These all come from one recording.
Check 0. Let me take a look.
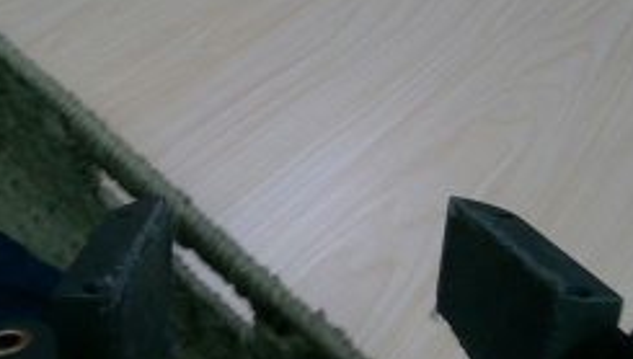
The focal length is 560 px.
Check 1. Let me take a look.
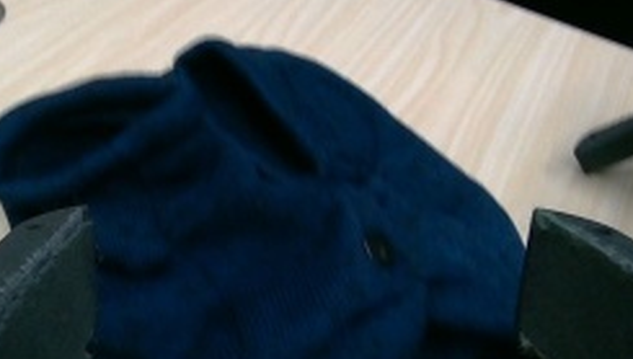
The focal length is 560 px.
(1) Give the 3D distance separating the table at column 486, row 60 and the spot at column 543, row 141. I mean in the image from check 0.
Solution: 2.8 in
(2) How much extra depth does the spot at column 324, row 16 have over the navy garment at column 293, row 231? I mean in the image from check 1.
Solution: Around 7.2 in, I think.
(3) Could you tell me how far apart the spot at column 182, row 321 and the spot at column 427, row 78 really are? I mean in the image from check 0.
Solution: That's roughly 9.0 in.
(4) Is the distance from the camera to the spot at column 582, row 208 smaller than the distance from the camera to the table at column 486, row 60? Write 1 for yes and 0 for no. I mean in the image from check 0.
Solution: 1
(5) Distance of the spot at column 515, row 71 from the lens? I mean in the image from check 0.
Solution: It's roughly 15.1 in from the lens.
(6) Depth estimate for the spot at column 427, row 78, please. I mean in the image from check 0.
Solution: It's 14.5 in away.
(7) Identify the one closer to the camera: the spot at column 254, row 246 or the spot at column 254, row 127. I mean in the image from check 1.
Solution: The spot at column 254, row 246 is closer to the camera.
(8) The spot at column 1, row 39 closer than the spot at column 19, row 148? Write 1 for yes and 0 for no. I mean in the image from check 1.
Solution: 0
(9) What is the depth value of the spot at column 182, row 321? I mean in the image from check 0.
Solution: Around 8.5 in.
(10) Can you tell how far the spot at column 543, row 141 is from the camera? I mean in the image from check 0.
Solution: That's 13.6 in.
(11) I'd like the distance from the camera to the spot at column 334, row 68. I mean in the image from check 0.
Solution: Estimated at 14.3 in.
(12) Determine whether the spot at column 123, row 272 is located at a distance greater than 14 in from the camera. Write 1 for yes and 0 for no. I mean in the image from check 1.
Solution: 0
